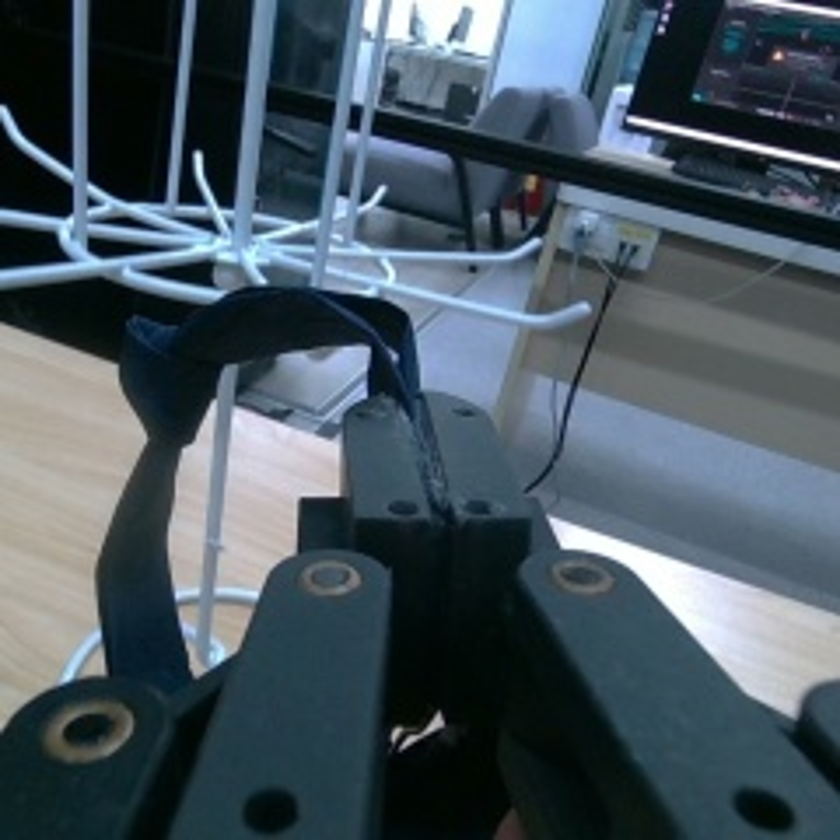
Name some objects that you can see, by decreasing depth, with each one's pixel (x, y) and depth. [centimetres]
gray chair: [442, 187]; 305.2 cm
gray chair: [572, 120]; 296.3 cm
white power socket: [614, 239]; 137.0 cm

